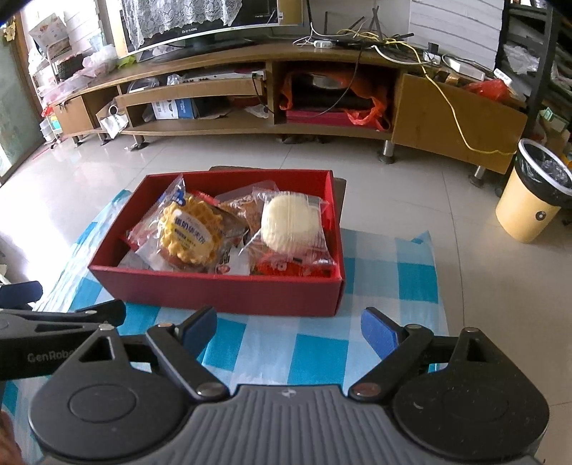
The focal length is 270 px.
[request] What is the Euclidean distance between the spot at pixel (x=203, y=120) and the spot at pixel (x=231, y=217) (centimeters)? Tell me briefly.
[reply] Just about 80.8 cm.
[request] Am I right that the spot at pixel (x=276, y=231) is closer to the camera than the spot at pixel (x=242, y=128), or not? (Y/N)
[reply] Y
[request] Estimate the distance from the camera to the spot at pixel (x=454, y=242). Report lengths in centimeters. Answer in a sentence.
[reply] The spot at pixel (x=454, y=242) sits about 66.3 cm away.
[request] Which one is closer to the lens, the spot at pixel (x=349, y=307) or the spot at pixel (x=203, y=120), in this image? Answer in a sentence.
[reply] That would be the spot at pixel (x=349, y=307).
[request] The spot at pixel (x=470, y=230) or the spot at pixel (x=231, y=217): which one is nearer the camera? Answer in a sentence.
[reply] Pretty sure it's the spot at pixel (x=231, y=217).
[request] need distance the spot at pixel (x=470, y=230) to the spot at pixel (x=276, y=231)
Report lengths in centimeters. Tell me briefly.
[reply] Best guess: 72.6 cm.
